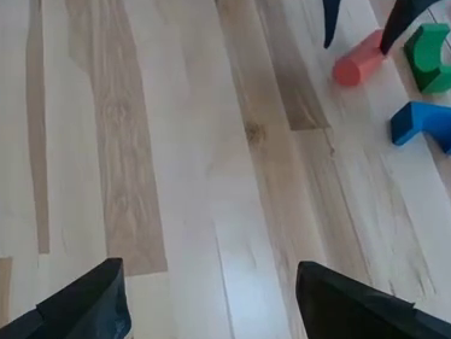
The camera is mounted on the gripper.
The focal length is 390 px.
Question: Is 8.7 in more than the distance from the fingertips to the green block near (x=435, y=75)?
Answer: No.

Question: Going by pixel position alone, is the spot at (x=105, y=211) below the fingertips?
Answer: No.

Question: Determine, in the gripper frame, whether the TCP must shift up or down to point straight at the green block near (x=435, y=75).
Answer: Up.

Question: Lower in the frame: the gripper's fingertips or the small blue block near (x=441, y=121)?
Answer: The gripper's fingertips.

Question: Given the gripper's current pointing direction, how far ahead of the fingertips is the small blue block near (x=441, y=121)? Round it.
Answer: Approximately 10 in.

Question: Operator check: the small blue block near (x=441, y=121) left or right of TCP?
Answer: Right.

